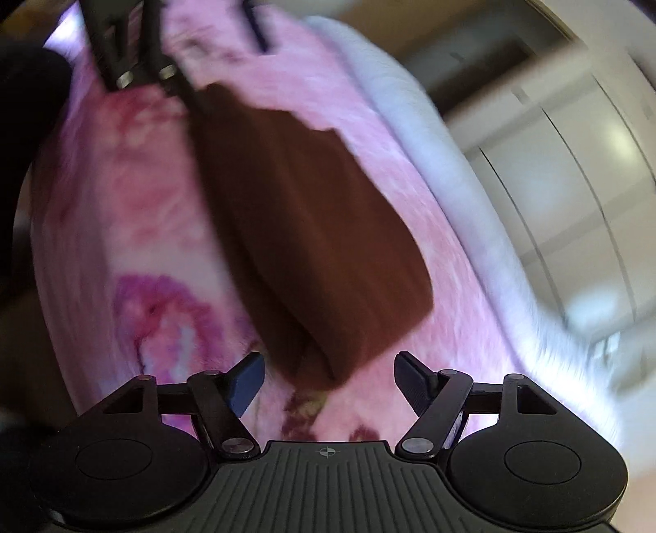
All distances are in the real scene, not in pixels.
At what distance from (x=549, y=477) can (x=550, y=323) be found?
124.5cm

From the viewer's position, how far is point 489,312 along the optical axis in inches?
29.32

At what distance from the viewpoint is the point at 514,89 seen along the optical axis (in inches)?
61.44

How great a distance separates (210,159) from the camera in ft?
0.69

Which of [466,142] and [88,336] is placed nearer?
[88,336]

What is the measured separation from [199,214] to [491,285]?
757mm

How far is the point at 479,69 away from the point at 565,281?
2.37 m

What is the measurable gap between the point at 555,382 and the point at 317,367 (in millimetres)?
858

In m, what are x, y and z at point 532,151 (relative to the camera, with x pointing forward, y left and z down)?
(1.625, -1.423, -0.921)

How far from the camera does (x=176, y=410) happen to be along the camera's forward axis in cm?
7.5

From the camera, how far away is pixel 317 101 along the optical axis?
50.1cm

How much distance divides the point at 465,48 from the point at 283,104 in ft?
11.09

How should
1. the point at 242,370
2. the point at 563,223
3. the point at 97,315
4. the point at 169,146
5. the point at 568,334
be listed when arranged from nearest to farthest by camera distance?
the point at 242,370
the point at 97,315
the point at 169,146
the point at 568,334
the point at 563,223

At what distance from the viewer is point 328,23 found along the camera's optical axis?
82.4 centimetres

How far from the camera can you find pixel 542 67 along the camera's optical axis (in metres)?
1.37

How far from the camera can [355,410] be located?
0.22 metres

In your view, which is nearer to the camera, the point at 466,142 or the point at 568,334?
the point at 568,334

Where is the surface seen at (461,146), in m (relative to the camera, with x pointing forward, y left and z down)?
(1.927, -0.975, -1.004)

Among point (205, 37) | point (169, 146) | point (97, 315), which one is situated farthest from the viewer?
point (205, 37)

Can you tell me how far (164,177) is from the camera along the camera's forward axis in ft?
0.60

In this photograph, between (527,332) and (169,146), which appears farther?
(527,332)

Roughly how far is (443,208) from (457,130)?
1.60 meters

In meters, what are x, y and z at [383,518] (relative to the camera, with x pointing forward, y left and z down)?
(0.038, -0.009, 0.038)
